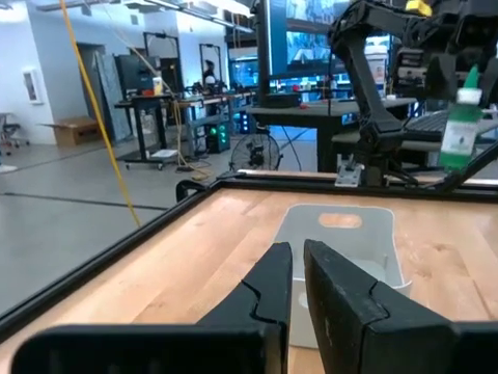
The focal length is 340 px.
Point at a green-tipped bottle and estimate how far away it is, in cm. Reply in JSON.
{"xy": [460, 136], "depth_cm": 39.8}
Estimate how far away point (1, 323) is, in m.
0.36
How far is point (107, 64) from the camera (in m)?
4.69
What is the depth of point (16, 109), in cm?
566.3
